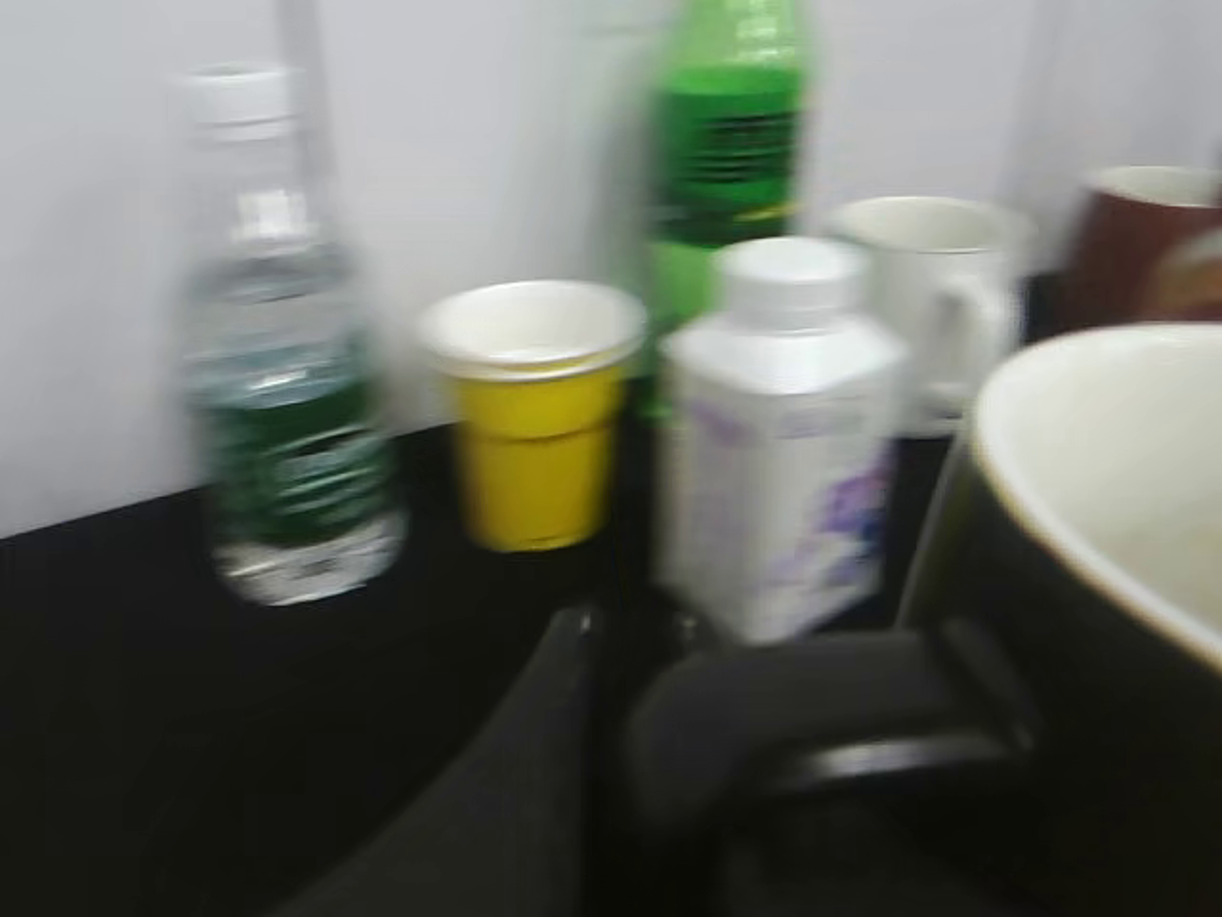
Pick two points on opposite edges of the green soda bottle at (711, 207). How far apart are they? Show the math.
Physical size ≈ 5.4 cm
Opposite edges: (656, 202), (790, 216)
Size in pixels = √((790 - 656)² + (216 - 202)²) = 135 px
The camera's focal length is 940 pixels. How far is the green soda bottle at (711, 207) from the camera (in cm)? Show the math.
Depth = focal length × physical size / size in pixels = 940 × 5.4 / 135 = 37.6 cm
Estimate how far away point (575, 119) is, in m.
0.404
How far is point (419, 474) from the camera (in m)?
0.392
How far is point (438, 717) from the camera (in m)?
0.275
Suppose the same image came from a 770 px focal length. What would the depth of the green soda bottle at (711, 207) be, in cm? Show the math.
Depth = focal length × physical size / size in pixels = 770 × 5.4 / 135 = 30.8 cm
